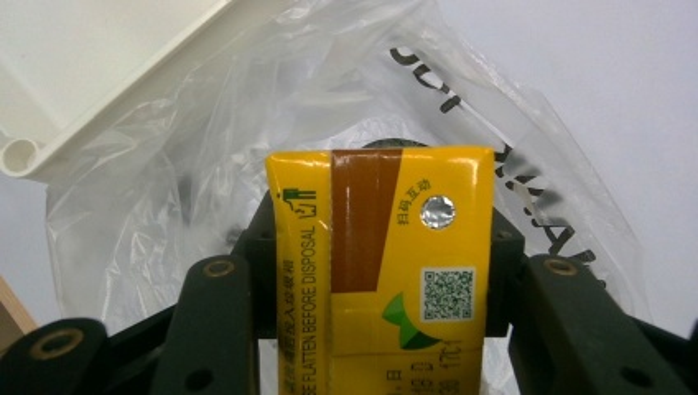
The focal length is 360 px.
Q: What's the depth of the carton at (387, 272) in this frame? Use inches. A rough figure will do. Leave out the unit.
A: 3
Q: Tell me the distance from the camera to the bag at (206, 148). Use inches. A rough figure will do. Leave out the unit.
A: 9
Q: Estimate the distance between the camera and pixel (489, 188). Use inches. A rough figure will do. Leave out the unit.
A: 3
